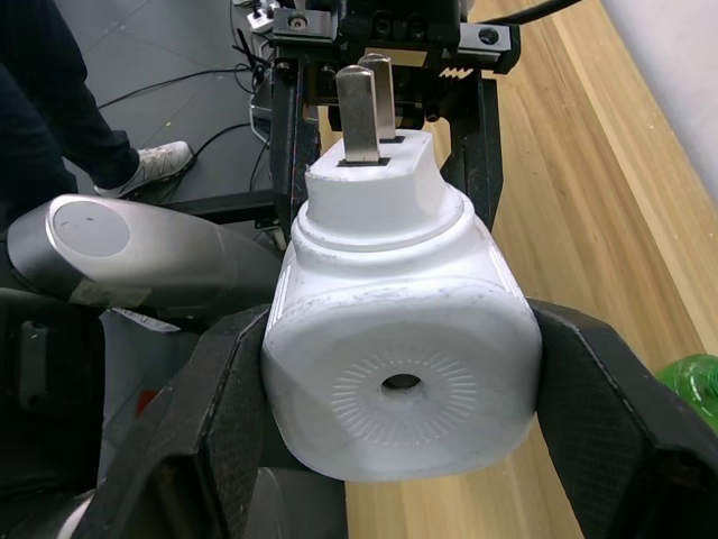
The spot at 574,17 to the spot at 213,249, how far, in cm? Answer: 41.5 cm
The spot at 355,395 to the spot at 103,224, how far, in cm? Answer: 33.6 cm
The spot at 80,503 to the spot at 443,80, how far, in cm? Answer: 31.5 cm
In terms of distance from the camera, by what margin does the spot at 574,17 exceed the spot at 80,503, in cm? Answer: 15.4 cm
The spot at 213,249: how much farther than the spot at 103,224, in cm? Answer: 5.6 cm
